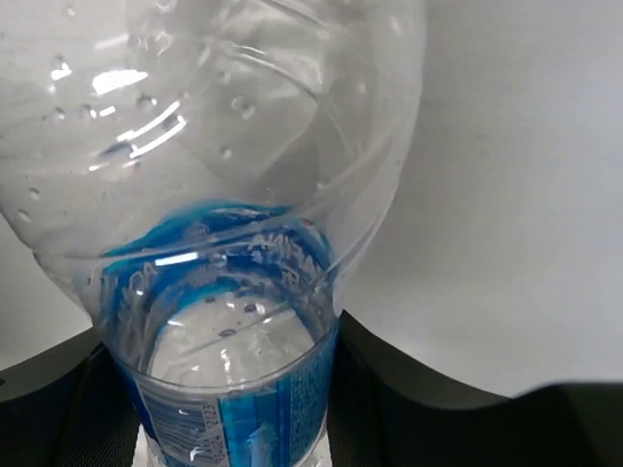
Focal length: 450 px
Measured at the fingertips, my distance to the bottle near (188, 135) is 5.5cm.
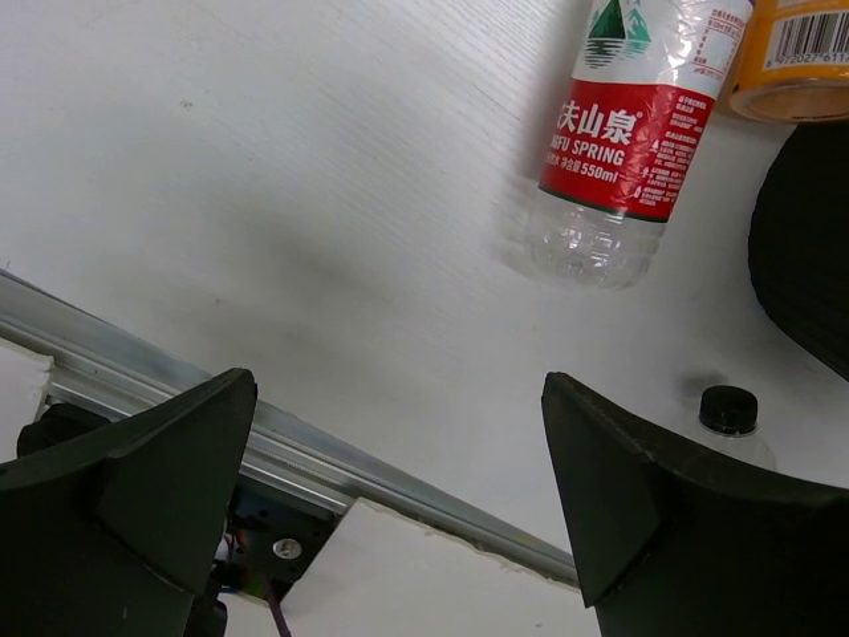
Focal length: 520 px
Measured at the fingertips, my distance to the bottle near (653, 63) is 16.4cm.
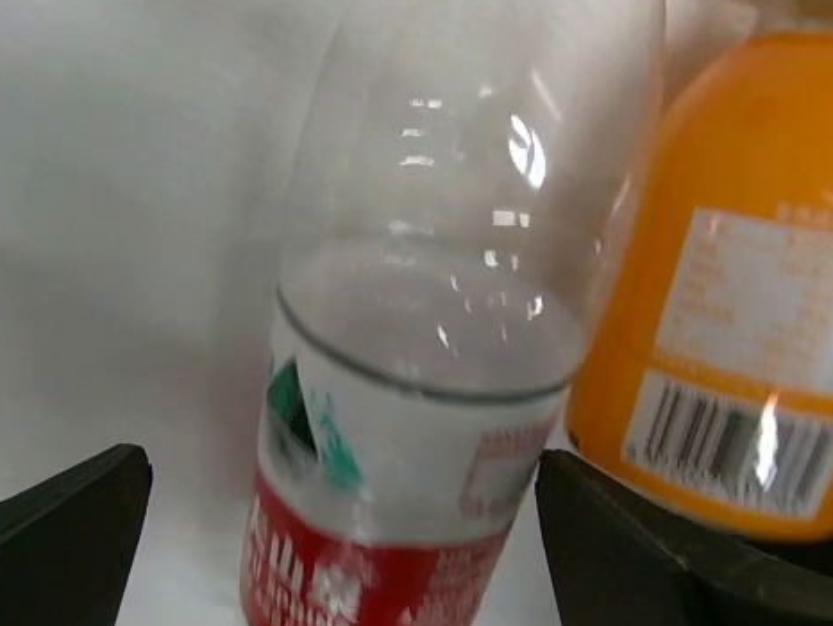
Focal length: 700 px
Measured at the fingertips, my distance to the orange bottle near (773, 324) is 8.6cm.
